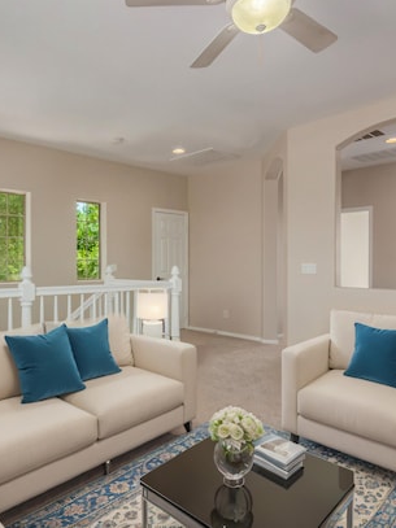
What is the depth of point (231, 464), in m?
1.533
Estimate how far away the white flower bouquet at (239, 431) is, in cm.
152.0
